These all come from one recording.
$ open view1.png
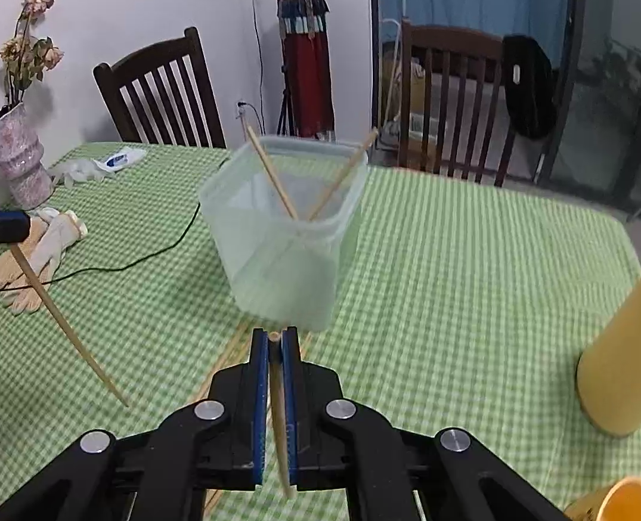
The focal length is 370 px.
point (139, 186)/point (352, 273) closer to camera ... Point (352, 273).
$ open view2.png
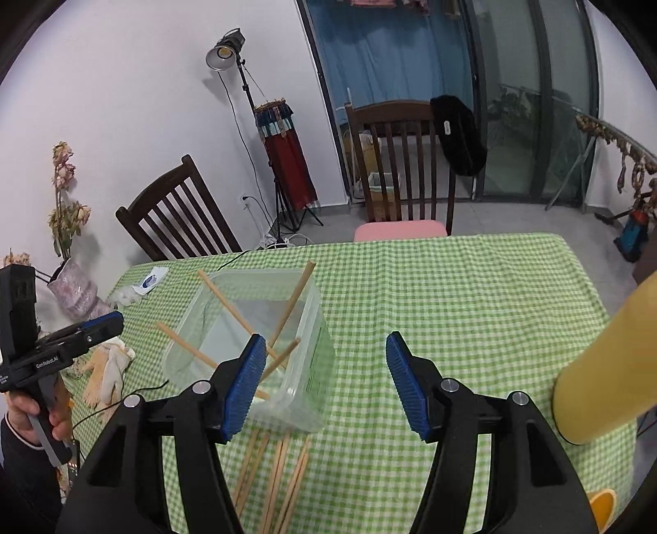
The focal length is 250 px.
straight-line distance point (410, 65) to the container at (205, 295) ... 2.991 meters.
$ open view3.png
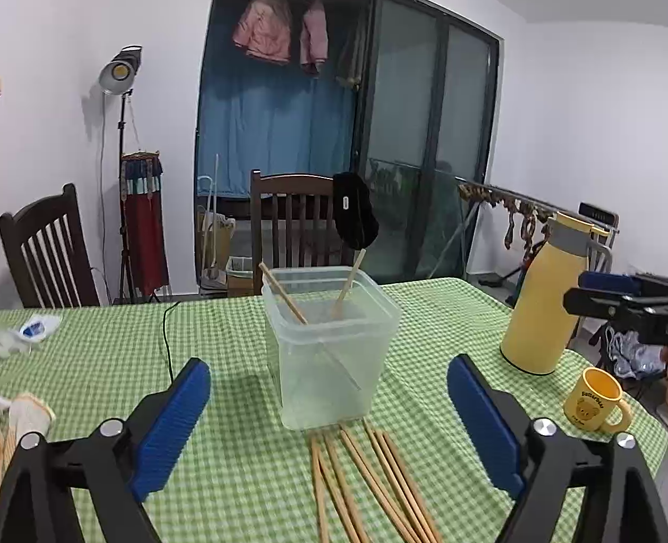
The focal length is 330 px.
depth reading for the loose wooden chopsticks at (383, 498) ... 0.305 meters.
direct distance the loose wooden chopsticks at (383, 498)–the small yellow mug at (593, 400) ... 0.380 meters.
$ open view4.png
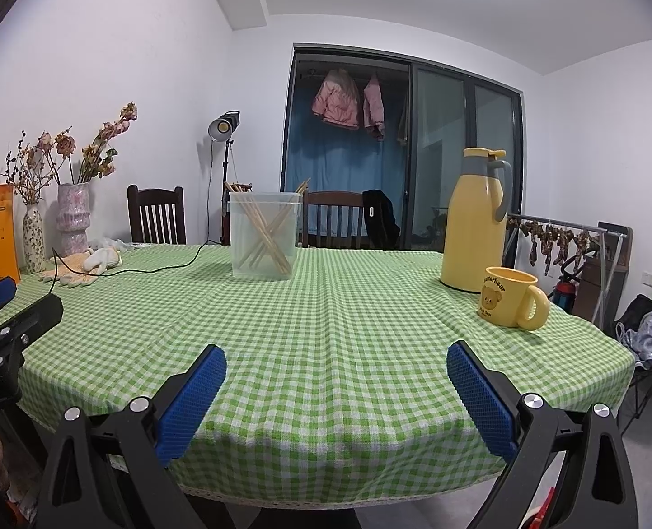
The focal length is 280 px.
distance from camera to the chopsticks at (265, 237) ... 0.541 meters.
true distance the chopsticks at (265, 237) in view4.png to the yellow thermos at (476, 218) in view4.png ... 0.429 meters.
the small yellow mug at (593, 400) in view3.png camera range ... 0.378 meters.
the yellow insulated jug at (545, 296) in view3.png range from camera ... 0.513 meters.
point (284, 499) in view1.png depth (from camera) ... 0.294 meters.
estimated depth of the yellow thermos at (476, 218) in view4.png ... 0.503 meters.
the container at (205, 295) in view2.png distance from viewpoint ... 0.280 meters.
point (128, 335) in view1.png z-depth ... 0.426 meters.
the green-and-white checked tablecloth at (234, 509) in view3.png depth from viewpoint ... 0.274 meters.
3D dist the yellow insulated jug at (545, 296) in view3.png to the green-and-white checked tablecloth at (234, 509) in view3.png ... 0.593 meters.
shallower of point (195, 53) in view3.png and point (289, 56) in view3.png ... Point (195, 53) in view3.png.
